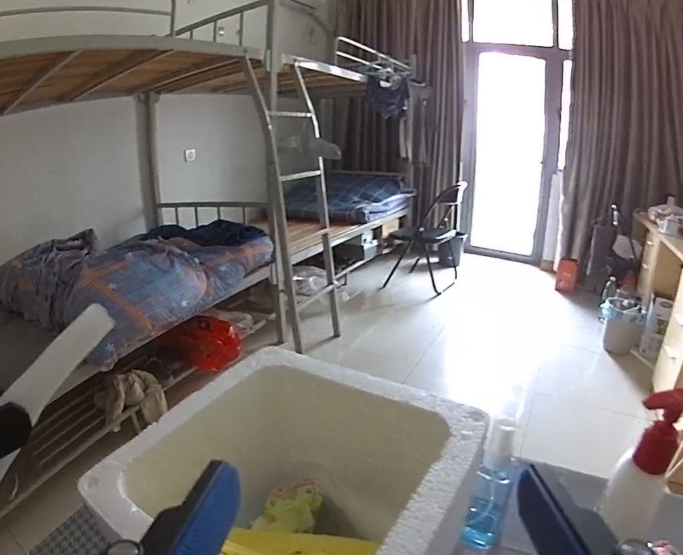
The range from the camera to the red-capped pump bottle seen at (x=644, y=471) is 0.17 m.
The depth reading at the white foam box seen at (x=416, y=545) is 0.14 m.
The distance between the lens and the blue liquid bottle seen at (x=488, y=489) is 0.26 m.
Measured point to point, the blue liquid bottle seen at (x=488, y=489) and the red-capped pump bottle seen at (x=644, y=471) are 0.12 m apart.
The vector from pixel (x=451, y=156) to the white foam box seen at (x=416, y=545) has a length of 3.46 m.
